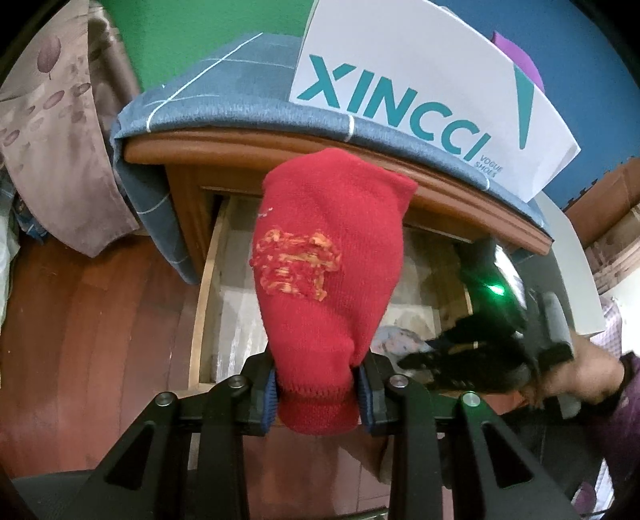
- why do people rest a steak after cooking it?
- so it keeps its juices
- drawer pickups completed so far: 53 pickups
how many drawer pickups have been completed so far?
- 53 drawer pickups have been completed so far.
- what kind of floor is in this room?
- it's a reddish-brown floor that looks like wood.
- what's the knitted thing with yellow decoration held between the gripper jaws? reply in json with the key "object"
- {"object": "sock"}
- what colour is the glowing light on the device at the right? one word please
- green
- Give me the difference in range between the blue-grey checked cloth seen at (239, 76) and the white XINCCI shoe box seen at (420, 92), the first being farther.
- 2.4 centimetres
